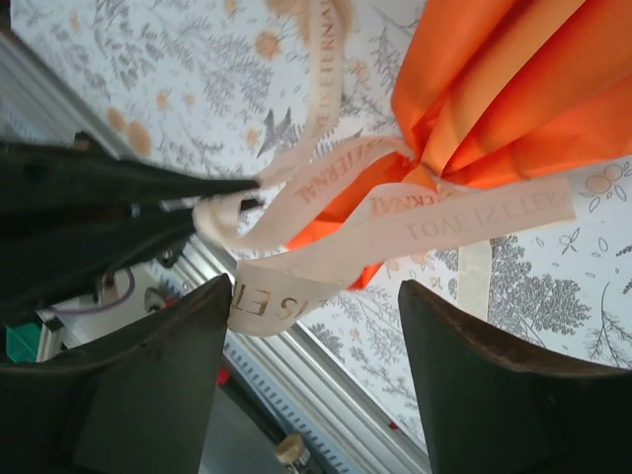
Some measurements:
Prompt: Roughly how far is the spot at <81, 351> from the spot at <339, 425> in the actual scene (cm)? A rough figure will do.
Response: roughly 45 centimeters

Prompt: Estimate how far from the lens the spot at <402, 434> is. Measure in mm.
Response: Looks like 419 millimeters.

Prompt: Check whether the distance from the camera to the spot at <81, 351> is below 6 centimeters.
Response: no

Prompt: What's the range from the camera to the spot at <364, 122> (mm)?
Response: 298 millimeters or so.

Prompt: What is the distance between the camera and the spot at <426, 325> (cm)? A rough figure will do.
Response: Estimated at 11 centimeters.

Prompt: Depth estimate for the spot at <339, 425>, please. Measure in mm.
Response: That's 470 millimeters.

